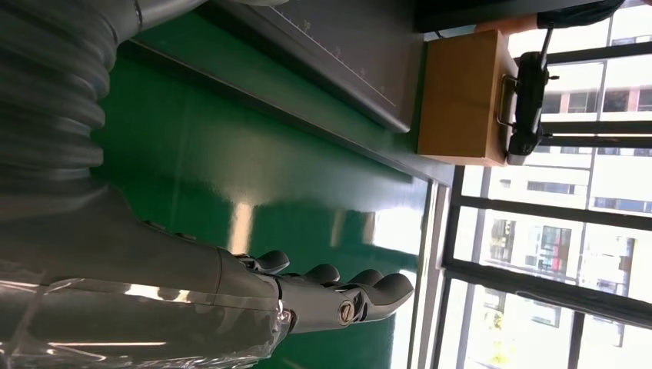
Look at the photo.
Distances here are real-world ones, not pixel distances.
line length the spot at pixel column 445, row 123 to the spot at pixel column 467, row 153:
0.067 m
the spot at pixel column 572, row 135 minus the spot at pixel column 467, row 153 depth:
2.402 m
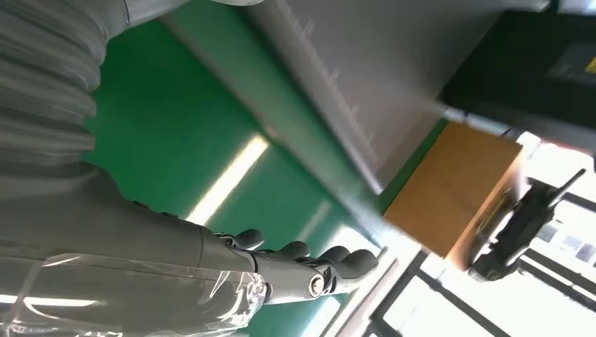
line length the spot at pixel column 498, row 135 to the spot at pixel column 484, row 181:
0.076 m
the spot at pixel column 452, row 190 minus the spot at pixel column 594, row 118 depth:
0.199 m
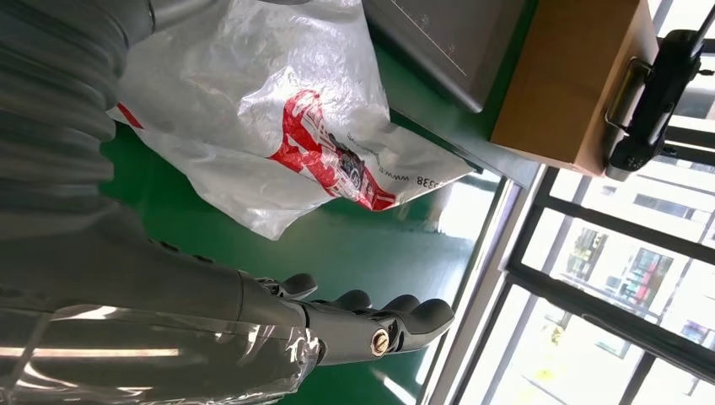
line length the spot at pixel column 594, row 52 to the spot at pixel column 527, row 61:
0.081 m
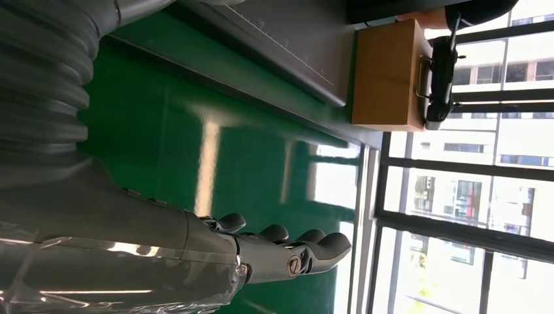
line length the spot at pixel column 409, row 44 to the spot at pixel column 359, row 118:
0.179 m
